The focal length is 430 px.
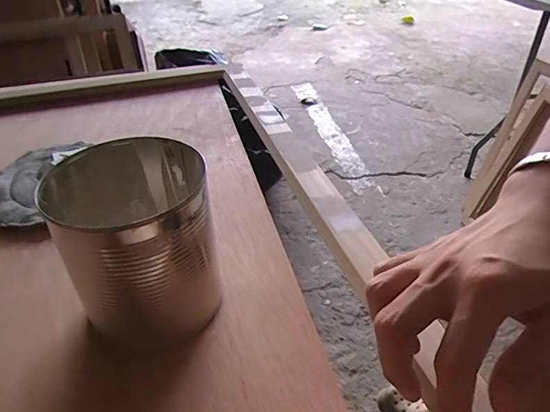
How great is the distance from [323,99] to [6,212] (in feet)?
7.56

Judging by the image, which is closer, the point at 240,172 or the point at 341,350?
the point at 240,172

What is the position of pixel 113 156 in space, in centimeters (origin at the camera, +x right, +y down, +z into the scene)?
(-11.1, -3.4, 29.4)

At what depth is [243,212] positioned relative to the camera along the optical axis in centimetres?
41.0

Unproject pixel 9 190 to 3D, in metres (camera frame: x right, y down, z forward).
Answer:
(-0.271, -0.016, 0.434)

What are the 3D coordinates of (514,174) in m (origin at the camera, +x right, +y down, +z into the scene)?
(0.161, -0.021, 0.287)

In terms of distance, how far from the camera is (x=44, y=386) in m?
0.27

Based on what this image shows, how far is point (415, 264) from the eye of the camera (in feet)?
0.82

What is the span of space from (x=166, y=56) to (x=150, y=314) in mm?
1397

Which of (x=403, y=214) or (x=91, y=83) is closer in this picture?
(x=91, y=83)

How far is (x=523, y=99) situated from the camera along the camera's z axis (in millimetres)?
1379

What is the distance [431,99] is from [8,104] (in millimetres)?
2298

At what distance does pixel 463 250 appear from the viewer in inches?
9.46

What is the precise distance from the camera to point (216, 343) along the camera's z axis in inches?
11.33

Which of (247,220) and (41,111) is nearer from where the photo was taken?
(247,220)

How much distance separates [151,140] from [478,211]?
147.3 centimetres

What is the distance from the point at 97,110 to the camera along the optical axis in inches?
24.16

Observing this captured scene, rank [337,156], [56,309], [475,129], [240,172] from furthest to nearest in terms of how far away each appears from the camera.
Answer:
[475,129], [337,156], [240,172], [56,309]

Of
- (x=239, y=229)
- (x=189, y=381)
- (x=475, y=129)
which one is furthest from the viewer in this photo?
(x=475, y=129)

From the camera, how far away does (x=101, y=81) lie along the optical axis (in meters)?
0.67

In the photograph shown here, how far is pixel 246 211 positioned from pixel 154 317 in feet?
0.47

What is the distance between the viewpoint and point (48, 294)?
0.33 meters

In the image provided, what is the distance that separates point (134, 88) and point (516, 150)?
1.26m
